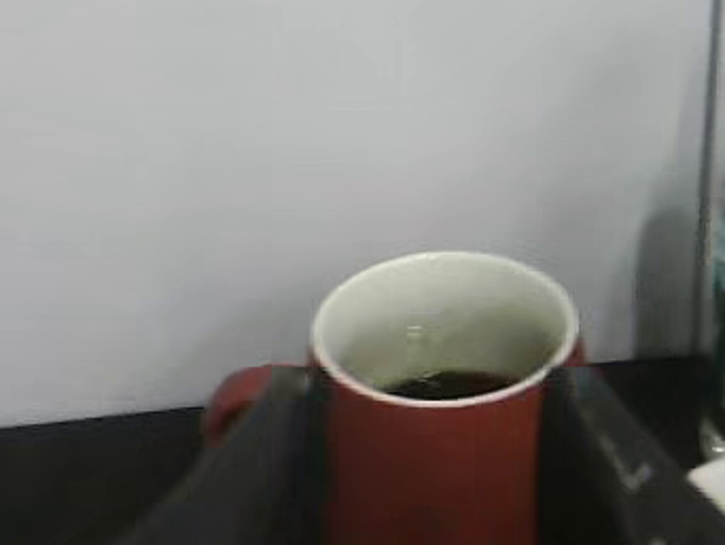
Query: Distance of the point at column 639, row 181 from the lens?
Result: About 45.8 centimeters
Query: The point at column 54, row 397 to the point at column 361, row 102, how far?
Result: About 19.1 centimeters
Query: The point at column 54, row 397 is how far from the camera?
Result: About 47.9 centimeters
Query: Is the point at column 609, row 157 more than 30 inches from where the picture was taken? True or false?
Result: False
